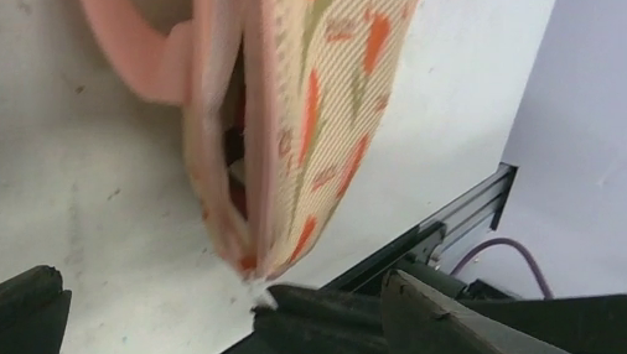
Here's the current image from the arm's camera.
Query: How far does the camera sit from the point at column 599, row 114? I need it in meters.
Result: 0.655
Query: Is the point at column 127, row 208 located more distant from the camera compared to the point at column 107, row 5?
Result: yes
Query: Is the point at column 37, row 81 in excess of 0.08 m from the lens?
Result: yes
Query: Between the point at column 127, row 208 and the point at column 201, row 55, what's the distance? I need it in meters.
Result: 0.103
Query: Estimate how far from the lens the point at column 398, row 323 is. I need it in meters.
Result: 0.137
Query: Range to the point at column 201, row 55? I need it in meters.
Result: 0.131
